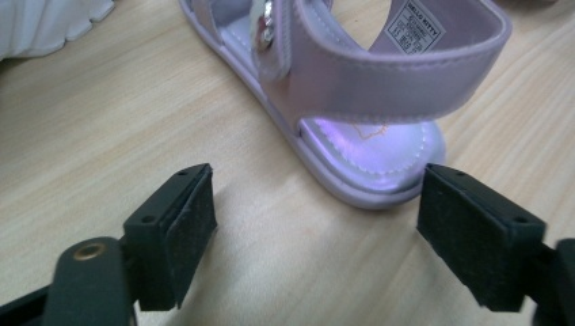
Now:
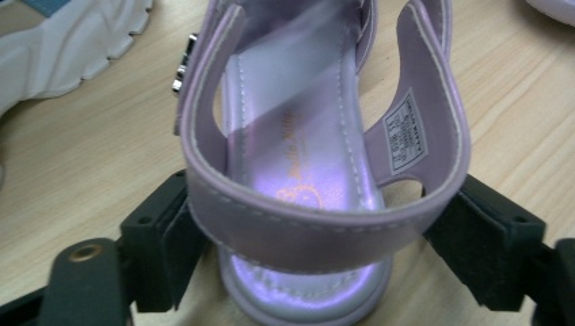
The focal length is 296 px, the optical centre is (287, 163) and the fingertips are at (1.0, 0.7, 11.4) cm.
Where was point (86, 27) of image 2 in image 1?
out of view
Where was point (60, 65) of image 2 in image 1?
[44, 23]
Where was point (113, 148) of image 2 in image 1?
[104, 101]
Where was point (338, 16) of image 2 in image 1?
out of view
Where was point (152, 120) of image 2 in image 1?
[140, 76]
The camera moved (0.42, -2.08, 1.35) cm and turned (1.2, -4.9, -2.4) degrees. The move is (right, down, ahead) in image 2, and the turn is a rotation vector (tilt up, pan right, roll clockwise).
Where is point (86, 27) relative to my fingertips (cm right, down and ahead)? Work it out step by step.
Same point in image 1: out of view, so can't triangulate
Depth: about 12.7 cm
Right of the camera: about -8.8 cm
Down from the camera: about -5.9 cm
From the fingertips = (right, down, depth) - fingertips = (-8.8, -5.9, 12.7) - (1.0, 0.7, 11.4) = (-9.8, -6.6, 1.3) cm
Would the fingertips close on that exact spot? no
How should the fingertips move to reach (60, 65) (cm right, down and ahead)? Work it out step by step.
Same point in image 1: (44, 23)
Lens distortion: small
Without the rotation = (44, 23) rotated by (-1.2, 4.9, 2.4) degrees = (91, 30)
Disparity in y = 30 - 65 = -35 px
Pixels from centre = 30 - 163 = -133 px
Depth = (focal length * move down - pixels from centre * move ahead) / disparity = (296 * (-2.08) - (-133) * 1.35) / (-35) = (-615.68 - (-179.55)) / (-35) = -436.13 / (-35) = 12.5 cm
Right of the camera: about -9.8 cm
Down from the camera: about -4.2 cm
From the fingertips = (right, down, depth) - fingertips = (-9.8, -4.2, 12.5) - (1.0, 0.7, 11.4) = (-10.8, -4.9, 1.1) cm
Would the fingertips close on that exact spot? no
